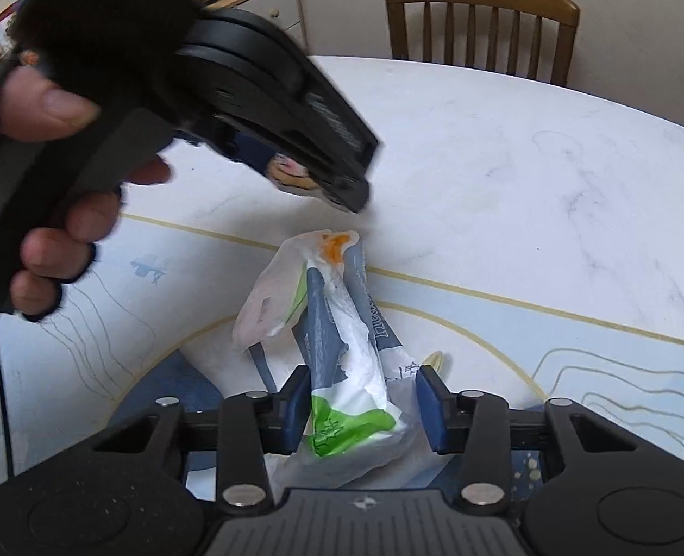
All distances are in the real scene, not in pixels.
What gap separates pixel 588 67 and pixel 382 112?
0.863 m

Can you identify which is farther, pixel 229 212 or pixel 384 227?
pixel 229 212

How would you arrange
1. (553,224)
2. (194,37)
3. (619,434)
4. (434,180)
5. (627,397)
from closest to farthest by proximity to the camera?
(619,434)
(194,37)
(627,397)
(553,224)
(434,180)

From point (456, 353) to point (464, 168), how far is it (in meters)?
0.153

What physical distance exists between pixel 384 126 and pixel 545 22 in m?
0.735

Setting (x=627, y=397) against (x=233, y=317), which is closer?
(x=627, y=397)

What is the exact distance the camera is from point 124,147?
0.379 feet

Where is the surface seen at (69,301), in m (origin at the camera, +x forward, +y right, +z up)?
(0.251, -0.201, -0.017)

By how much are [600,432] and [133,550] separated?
0.291ft

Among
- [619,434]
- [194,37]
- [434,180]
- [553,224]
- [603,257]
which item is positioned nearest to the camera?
[619,434]

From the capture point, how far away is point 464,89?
14.36 inches

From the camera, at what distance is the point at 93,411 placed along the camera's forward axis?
0.195 m

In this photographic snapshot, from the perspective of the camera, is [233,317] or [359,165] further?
[233,317]

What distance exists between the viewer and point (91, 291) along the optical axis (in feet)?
0.832

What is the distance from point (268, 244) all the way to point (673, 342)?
0.839 feet

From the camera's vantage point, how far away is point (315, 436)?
0.116m

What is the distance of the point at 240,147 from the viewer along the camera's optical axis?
20.9 centimetres

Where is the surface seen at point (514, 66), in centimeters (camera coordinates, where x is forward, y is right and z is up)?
(83.0, 41.3, 51.7)

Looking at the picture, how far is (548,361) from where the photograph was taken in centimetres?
18.2

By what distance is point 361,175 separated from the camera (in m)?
0.144

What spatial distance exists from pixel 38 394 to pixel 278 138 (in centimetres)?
22.7

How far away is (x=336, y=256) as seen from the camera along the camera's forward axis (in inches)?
5.92

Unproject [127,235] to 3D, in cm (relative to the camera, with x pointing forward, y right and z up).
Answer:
(28.7, -16.9, 3.3)
